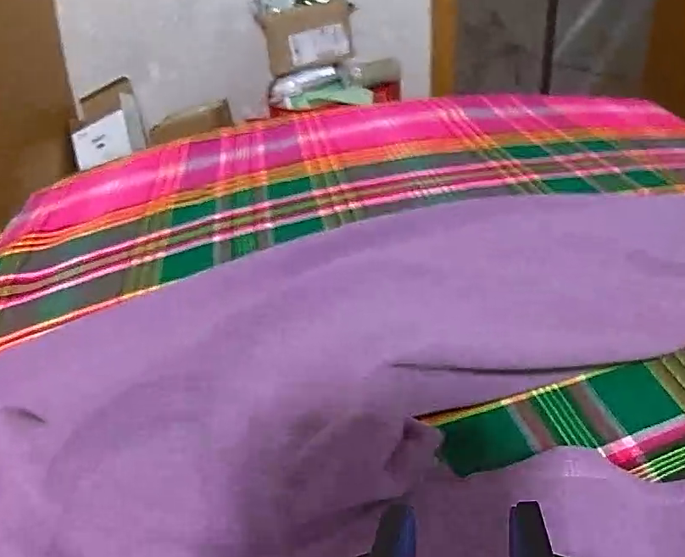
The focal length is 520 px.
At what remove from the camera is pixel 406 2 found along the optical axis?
121.6 cm

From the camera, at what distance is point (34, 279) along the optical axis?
14.51 inches

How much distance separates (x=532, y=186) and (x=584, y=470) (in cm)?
27.1

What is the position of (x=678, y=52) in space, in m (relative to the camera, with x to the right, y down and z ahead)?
(1.014, -0.804, 1.342)

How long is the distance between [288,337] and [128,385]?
83 millimetres

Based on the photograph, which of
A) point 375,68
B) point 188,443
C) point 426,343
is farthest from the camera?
point 375,68

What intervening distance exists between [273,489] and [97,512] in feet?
0.26

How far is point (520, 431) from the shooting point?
0.20 meters

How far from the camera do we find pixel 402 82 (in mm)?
1330

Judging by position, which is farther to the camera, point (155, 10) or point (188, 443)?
point (155, 10)

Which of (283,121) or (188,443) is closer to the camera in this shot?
(188,443)

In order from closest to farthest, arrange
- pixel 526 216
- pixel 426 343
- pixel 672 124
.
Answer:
pixel 426 343
pixel 526 216
pixel 672 124

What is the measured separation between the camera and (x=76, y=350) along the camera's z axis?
0.27 metres

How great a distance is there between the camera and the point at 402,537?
94 millimetres

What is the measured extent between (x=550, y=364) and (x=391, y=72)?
3.365 ft

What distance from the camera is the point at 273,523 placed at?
0.564 feet

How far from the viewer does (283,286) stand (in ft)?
0.93

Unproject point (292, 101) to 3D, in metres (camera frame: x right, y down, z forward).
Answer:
(-0.123, -0.393, 1.117)

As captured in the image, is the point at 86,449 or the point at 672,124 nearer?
the point at 86,449

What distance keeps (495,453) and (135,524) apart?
149mm

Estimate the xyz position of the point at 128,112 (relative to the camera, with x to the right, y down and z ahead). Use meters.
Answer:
(-0.561, -0.437, 1.221)

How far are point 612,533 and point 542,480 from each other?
31 millimetres

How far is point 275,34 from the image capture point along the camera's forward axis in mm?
1122
